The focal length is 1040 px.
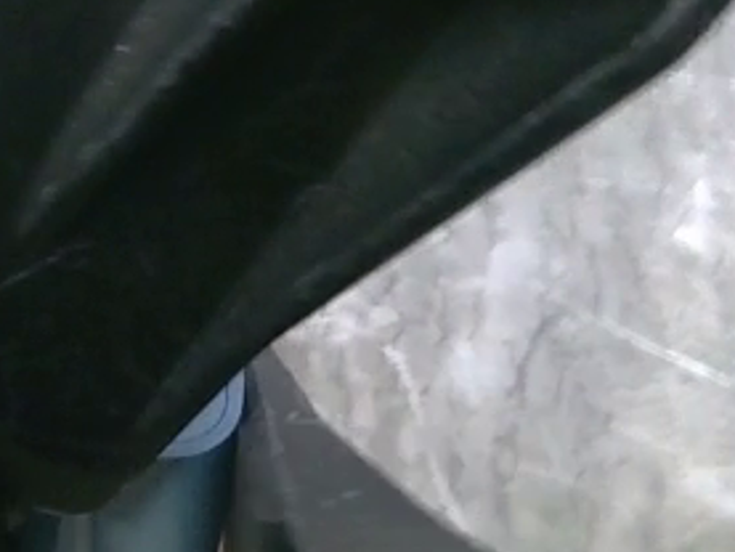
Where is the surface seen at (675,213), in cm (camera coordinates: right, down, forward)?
(7.5, -1.6, 27.7)

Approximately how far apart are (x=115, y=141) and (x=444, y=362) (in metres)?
0.181

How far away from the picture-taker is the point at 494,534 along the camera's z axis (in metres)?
0.225

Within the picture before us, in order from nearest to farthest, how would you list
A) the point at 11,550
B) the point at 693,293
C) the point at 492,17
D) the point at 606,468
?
1. the point at 492,17
2. the point at 11,550
3. the point at 606,468
4. the point at 693,293

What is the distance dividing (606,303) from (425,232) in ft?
0.613

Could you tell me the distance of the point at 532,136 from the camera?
0.073 meters

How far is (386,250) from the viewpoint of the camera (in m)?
0.082

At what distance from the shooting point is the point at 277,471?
0.094 metres

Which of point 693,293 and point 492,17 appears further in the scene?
point 693,293

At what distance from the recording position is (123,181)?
77mm

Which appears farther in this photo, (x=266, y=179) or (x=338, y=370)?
(x=338, y=370)

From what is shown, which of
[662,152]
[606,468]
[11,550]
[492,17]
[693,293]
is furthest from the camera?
[662,152]

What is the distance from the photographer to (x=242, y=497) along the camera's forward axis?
0.115 m

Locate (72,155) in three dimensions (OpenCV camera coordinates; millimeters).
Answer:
(-22, -9, 74)

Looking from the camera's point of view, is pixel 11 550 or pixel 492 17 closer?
pixel 492 17

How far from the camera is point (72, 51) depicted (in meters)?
0.069

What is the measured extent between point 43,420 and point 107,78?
0.036 m

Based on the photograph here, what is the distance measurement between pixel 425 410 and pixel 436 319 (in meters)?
0.024

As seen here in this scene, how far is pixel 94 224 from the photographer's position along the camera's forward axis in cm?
7.9

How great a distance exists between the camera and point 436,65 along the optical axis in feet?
0.247

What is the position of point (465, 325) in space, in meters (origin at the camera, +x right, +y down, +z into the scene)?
(0.022, 0.011, 0.254)

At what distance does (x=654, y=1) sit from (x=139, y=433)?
0.057 metres

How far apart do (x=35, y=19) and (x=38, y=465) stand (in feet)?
0.149
